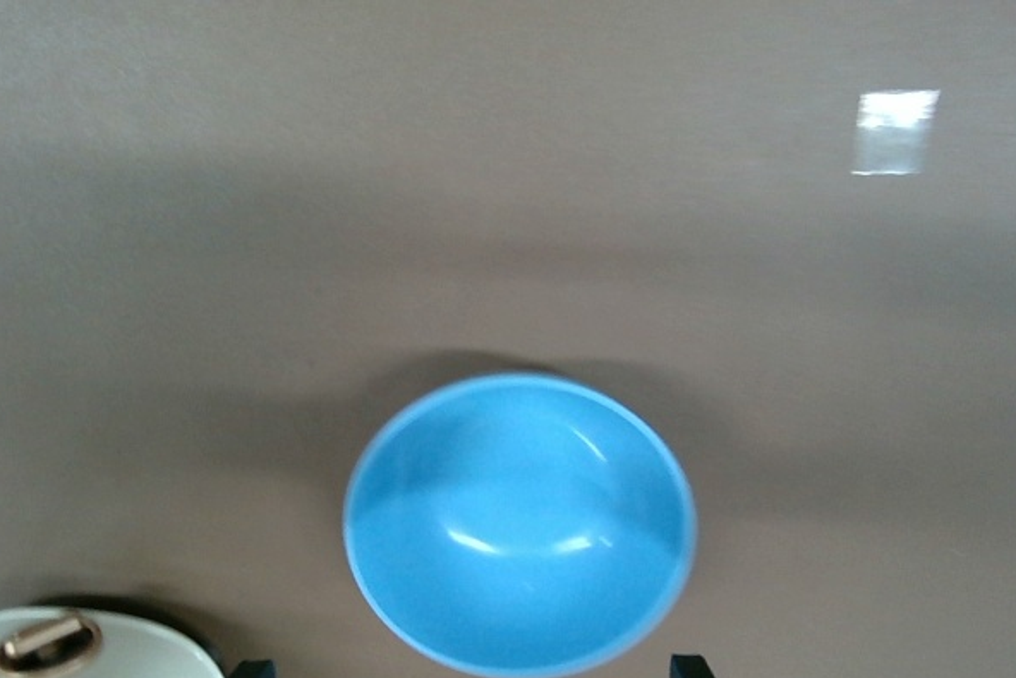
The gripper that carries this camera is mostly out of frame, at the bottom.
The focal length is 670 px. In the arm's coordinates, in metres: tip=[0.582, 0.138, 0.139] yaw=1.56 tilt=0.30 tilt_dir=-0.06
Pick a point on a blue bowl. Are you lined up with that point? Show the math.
Blue bowl: pixel (522, 515)
Going straight down, the gripper lands at: (498, 441)
Offset right in the image ≈ 0.009 m
Offset up in the image ≈ -0.038 m
Image right, in the arm's axes = (cos(yaw), sin(yaw)) = (cos(1.56), sin(1.56)) = (0.011, 1.000)
Image up, in the arm's axes = (-sin(yaw), cos(yaw)) = (-1.000, 0.011)
Move = offset right × image right + offset up × image up = 0.009 × (0.011, 1.000) + (-0.038) × (-1.000, 0.011) = (0.038, 0.009) m
Goal = tip + move = (0.582, 0.138) + (0.038, 0.009) = (0.620, 0.147) m
Distance to move = √(0.038² + 0.009²) = 0.039 m
Lined up (within 0.02 m)? 0.039 ≥ 0.02, so no
